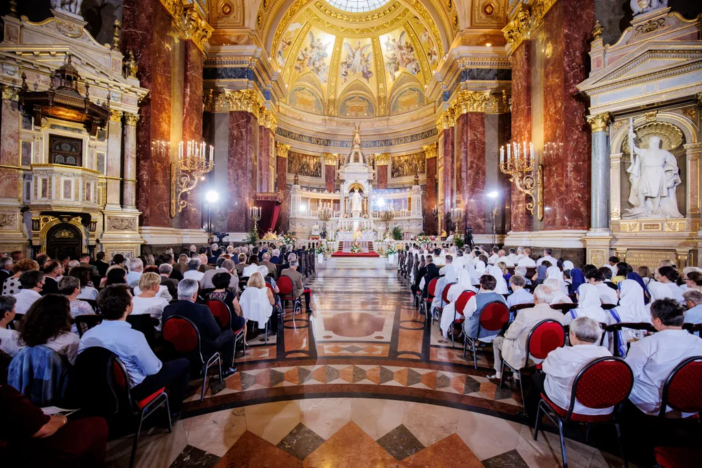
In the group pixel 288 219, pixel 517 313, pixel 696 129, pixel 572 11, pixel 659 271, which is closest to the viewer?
pixel 517 313

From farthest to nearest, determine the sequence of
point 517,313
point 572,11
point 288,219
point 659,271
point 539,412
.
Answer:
point 288,219
point 572,11
point 659,271
point 517,313
point 539,412

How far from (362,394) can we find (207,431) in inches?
65.7

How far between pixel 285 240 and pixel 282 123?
1192 cm

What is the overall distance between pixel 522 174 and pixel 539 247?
2.75 metres

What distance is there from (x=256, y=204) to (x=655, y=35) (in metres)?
16.0

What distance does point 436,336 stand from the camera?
20.8 feet

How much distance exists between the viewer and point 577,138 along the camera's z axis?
33.3 ft

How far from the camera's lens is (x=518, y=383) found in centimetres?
433

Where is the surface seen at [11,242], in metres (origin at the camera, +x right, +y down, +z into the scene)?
(-7.50, 0.20, 7.81)

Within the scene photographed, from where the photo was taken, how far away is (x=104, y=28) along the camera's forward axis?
400 inches

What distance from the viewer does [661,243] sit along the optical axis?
8.52 m

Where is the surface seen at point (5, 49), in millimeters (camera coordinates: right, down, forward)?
(-7659, -4084, 7828)

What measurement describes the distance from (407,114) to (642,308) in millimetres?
25188

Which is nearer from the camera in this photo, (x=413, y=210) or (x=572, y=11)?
(x=572, y=11)

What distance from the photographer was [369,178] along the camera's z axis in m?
26.8

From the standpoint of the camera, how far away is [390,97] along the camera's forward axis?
28.6m

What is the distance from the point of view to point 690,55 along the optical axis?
8.02 metres

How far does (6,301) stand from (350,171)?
2468cm

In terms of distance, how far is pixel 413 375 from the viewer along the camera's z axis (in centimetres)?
464

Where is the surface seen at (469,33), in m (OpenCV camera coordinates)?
(5.77, -9.71, 17.14)

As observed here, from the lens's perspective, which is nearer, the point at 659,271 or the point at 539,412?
the point at 539,412
